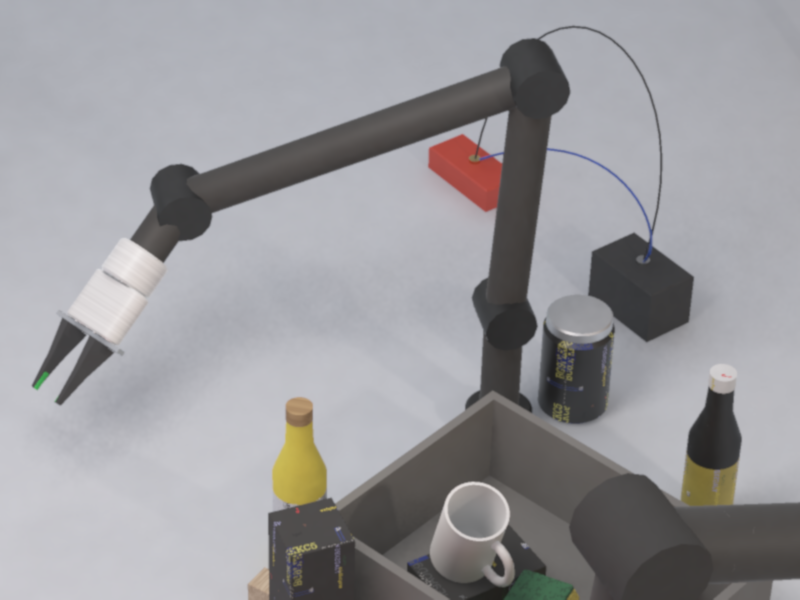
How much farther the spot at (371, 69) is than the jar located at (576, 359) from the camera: 68 centimeters.
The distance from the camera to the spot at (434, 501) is 291 centimeters.
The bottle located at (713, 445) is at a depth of 281 centimeters.
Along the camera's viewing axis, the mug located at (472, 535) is 278 centimeters out.
